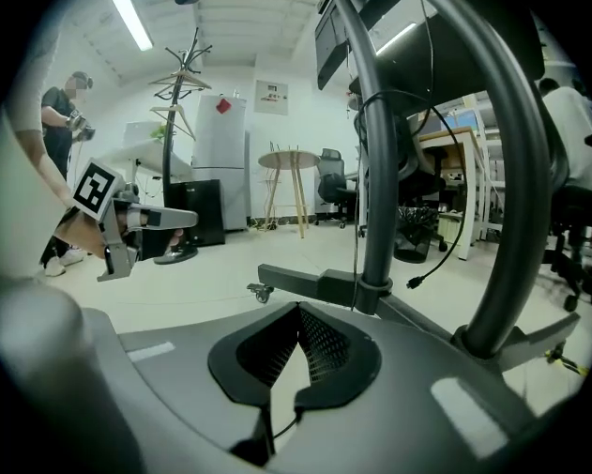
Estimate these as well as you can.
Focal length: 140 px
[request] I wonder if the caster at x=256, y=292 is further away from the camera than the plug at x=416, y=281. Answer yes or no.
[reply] Yes
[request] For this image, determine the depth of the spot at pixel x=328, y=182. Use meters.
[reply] 1.737 m
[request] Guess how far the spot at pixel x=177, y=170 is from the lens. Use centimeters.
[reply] 108.1 cm
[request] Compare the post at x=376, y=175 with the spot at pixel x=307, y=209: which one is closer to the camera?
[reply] The post at x=376, y=175
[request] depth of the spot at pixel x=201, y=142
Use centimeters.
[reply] 107.5 cm
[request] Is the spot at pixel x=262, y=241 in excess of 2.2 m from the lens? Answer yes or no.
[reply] No
